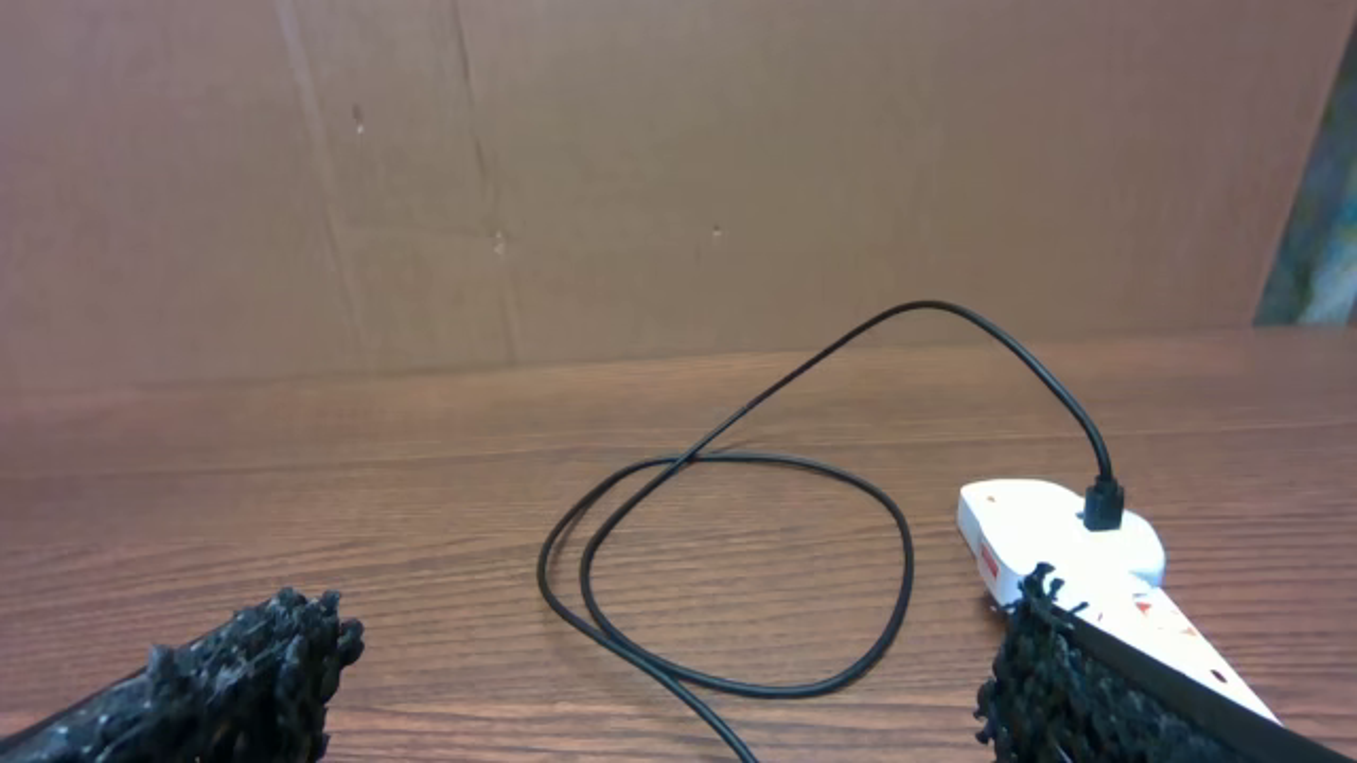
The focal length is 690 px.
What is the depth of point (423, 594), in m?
0.38
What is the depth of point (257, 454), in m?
0.54
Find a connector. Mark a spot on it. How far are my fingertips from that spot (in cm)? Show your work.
Where the fingertips would meet: at (670, 631), depth ≈ 9.5 cm
Connector: at (1105, 497), depth ≈ 29.0 cm
Forward = object depth − fingertip depth = 29.0 − 9.5 = 19.5 cm
Right of the fingertips ≈ 18.4 cm
Down from the fingertips ≈ 1.5 cm
Distance = √(forward² + right² + down²) = √(19.5² + 18.4² + 1.5²) = 26.9 cm
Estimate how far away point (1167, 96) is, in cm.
53.3
